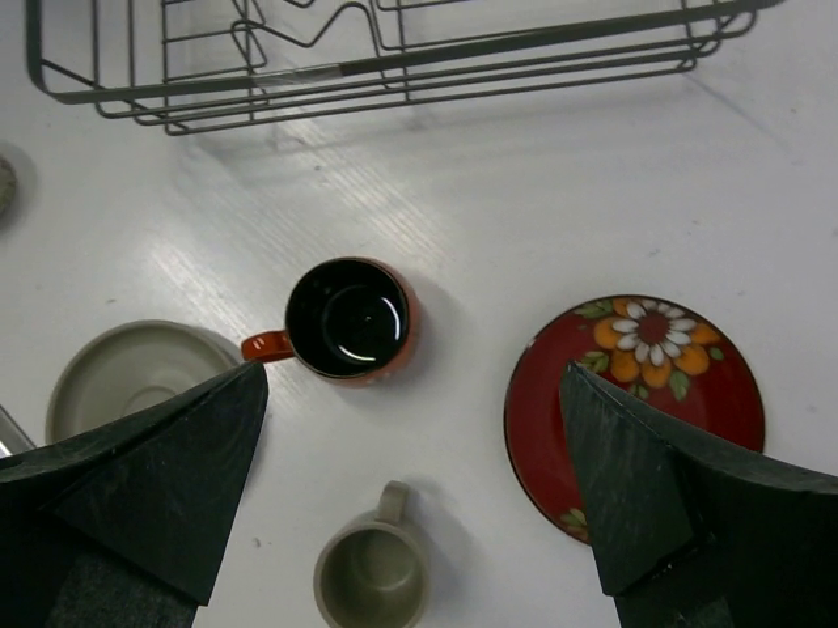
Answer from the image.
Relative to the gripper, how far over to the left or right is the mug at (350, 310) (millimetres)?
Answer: left 48
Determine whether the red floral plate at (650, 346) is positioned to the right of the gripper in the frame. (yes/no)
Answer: yes
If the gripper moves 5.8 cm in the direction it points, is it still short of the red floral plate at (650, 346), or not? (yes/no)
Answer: yes
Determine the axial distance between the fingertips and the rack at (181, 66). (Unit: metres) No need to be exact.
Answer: 0.31
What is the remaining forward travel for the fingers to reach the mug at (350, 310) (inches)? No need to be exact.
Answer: 5
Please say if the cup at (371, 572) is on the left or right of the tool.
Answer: left
